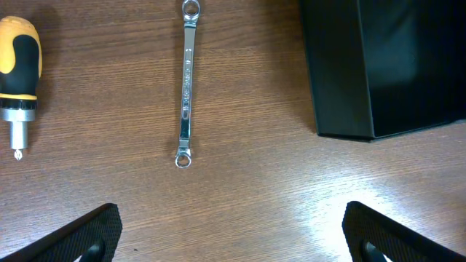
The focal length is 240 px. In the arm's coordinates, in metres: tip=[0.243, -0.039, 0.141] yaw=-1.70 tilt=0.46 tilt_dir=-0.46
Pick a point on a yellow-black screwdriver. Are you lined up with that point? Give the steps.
Yellow-black screwdriver: at (20, 44)
Where the gripper would land: (209, 159)
Gap right in the picture ~ -0.154 m
Gap up in the picture ~ 0.100 m
Picture right, in the arm's axes = (cos(yaw), sin(yaw)) = (cos(-1.70), sin(-1.70)) = (-0.129, -0.992)
Picture up, in the arm's axes = (-sin(yaw), cos(yaw)) = (0.992, -0.129)
Move = gap right * picture right + gap up * picture up = -0.154 * (-0.129, -0.992) + 0.100 * (0.992, -0.129) = (0.119, 0.140) m
New position = tip + move = (0.243, -0.039) + (0.119, 0.140) = (0.362, 0.101) m
Distance to move = sqrt(0.119**2 + 0.140**2) = 0.184 m
Lined up (within 0.02 m)? 0.184 >= 0.02, so no
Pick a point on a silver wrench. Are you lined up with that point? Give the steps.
Silver wrench: at (185, 157)
Where the gripper would land: (209, 159)
Gap right in the picture ~ -0.025 m
Gap up in the picture ~ 0.003 m
Picture right, in the arm's axes = (cos(yaw), sin(yaw)) = (cos(-1.70), sin(-1.70)) = (-0.129, -0.992)
Picture up, in the arm's axes = (-sin(yaw), cos(yaw)) = (0.992, -0.129)
Move = gap right * picture right + gap up * picture up = -0.025 * (-0.129, -0.992) + 0.003 * (0.992, -0.129) = (0.006, 0.024) m
New position = tip + move = (0.243, -0.039) + (0.006, 0.024) = (0.249, -0.015) m
Distance to move = sqrt(0.006**2 + 0.024**2) = 0.025 m
Lined up (within 0.02 m)? 0.025 >= 0.02, so no
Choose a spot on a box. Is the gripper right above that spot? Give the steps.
Box: at (386, 44)
Where the gripper would land: (209, 159)
Gap right in the picture ~ 0.207 m
Gap up in the picture ~ 0.134 m
Picture right, in the arm's axes = (cos(yaw), sin(yaw)) = (cos(-1.70), sin(-1.70)) = (-0.129, -0.992)
Picture up, in the arm's axes = (-sin(yaw), cos(yaw)) = (0.992, -0.129)
Move = gap right * picture right + gap up * picture up = 0.207 * (-0.129, -0.992) + 0.134 * (0.992, -0.129) = (0.106, -0.223) m
New position = tip + move = (0.243, -0.039) + (0.106, -0.223) = (0.349, -0.262) m
Distance to move = sqrt(0.106**2 + (-0.223)**2) = 0.247 m
Lined up (within 0.02 m)? 0.247 >= 0.02, so no
